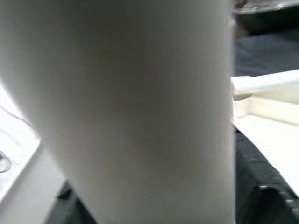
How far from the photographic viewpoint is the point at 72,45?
4.1 centimetres

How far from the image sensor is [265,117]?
0.28 meters

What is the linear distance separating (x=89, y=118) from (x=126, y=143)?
0.038 feet

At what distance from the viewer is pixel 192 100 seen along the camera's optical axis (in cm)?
4.9

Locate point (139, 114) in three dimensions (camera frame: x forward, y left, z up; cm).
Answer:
(4.8, 0.2, -0.2)

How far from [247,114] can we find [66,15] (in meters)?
0.31

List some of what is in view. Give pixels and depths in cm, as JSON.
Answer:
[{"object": "leg", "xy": [131, 107], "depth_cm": 4.7}]

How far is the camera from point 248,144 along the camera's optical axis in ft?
0.23

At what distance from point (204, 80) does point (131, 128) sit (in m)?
0.02

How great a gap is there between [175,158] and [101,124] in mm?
23

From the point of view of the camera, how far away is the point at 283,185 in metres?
0.06

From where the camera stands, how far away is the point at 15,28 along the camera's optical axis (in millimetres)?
40

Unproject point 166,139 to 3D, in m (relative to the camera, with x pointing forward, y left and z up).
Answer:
(0.051, -0.005, -0.008)

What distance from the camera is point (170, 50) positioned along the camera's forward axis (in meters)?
0.04

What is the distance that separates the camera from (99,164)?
0.06 m
